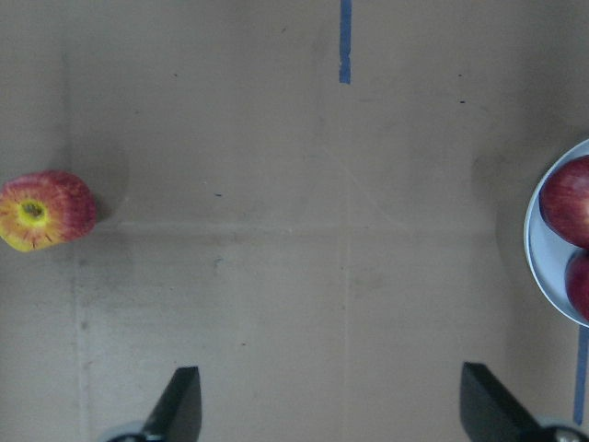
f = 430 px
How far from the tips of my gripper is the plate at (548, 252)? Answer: I estimate 0.326 m.
